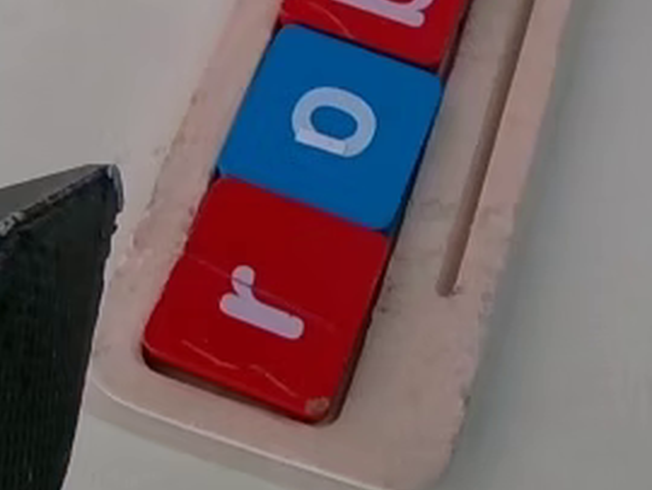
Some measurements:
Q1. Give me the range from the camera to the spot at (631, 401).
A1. 159 millimetres

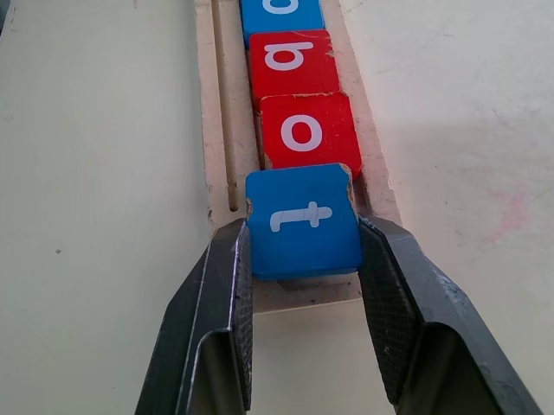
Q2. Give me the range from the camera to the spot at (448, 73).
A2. 137 millimetres

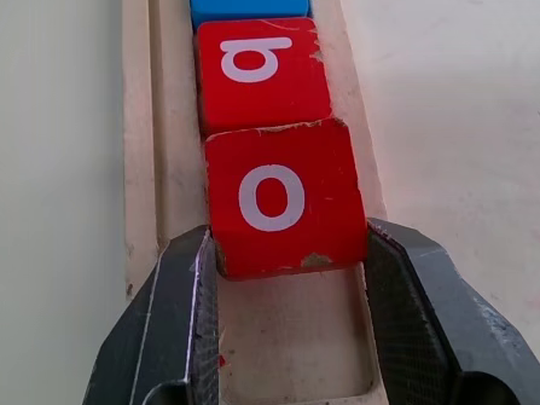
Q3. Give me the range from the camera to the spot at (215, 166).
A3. 99 millimetres

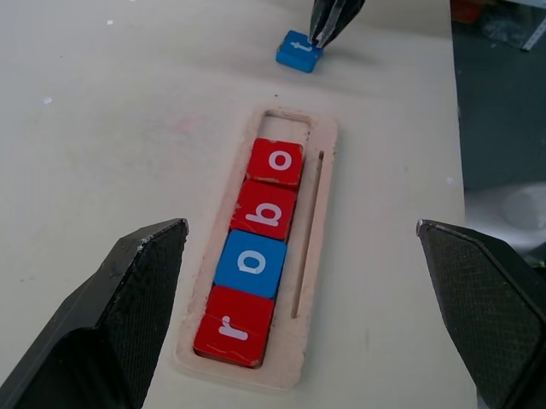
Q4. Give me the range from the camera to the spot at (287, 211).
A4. 188 millimetres

